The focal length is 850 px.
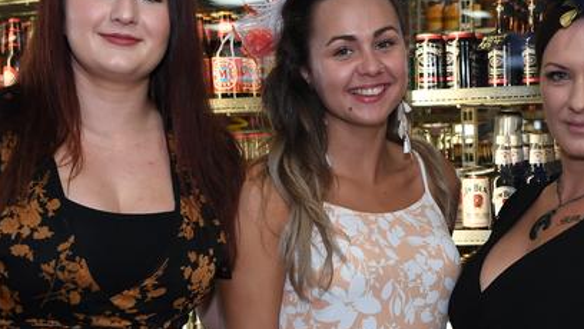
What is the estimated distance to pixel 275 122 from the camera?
2020 mm

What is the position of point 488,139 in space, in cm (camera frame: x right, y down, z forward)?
(70, -9, 304)

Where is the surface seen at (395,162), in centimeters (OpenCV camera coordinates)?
(26, -1, 211)

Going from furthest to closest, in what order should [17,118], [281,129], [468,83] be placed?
[468,83] > [281,129] > [17,118]

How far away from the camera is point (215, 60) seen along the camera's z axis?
3.12 meters

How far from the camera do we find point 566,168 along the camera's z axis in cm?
184

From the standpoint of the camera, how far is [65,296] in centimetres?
159

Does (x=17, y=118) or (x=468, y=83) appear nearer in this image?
(x=17, y=118)

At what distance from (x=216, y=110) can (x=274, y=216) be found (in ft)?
3.79

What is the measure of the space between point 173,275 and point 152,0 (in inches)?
21.3

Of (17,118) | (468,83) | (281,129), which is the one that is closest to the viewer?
(17,118)

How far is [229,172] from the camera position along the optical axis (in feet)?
6.06

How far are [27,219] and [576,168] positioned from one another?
1112mm

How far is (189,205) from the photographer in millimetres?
1745

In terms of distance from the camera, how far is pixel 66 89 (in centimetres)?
168

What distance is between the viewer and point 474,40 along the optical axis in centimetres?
291

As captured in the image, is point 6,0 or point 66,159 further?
point 6,0

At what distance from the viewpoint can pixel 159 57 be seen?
1.70 meters

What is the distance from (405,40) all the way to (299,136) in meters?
0.34

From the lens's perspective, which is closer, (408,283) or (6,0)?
(408,283)

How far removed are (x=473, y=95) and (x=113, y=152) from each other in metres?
1.34

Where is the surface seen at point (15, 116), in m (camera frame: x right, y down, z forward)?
(-0.53, -0.09, 1.62)

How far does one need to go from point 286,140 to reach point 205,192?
0.28 m
